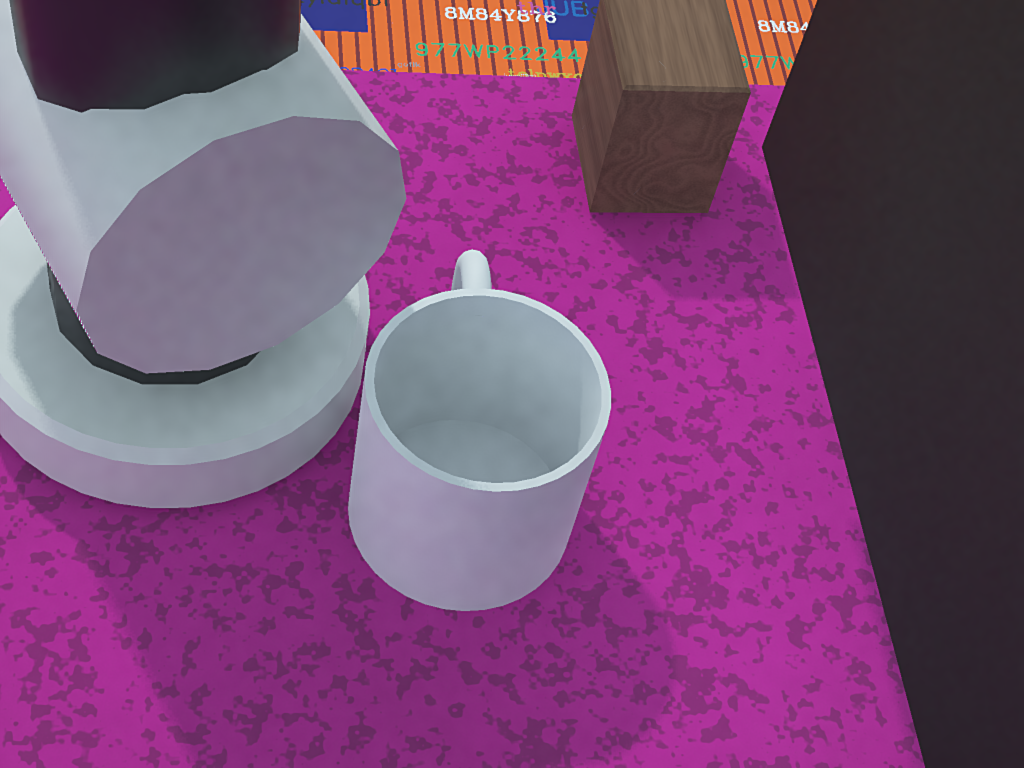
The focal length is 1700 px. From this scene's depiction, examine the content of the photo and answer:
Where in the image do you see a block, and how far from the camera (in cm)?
(658, 105), 64.3 cm

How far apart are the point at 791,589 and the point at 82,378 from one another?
25.5 cm

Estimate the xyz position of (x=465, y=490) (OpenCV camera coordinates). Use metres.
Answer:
(-0.014, 0.032, 0.516)

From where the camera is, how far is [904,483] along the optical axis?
45.3cm

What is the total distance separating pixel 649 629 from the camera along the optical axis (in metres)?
0.583

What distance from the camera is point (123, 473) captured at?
56.2 cm

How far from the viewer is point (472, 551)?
0.545 meters

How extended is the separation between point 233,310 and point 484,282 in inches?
3.69

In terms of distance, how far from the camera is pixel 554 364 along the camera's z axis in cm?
57.3

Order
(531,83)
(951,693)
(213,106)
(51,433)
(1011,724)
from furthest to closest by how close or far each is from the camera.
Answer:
(531,83)
(51,433)
(213,106)
(951,693)
(1011,724)

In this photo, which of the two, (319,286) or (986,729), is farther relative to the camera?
(319,286)

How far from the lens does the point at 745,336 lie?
2.182ft

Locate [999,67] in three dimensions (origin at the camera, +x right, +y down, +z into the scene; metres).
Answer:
(0.114, -0.074, 0.397)

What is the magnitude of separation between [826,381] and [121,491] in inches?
9.30

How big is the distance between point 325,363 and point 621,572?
0.413ft

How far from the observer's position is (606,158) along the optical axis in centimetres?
66.4

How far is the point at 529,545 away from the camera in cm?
55.1

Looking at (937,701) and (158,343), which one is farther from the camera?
(158,343)
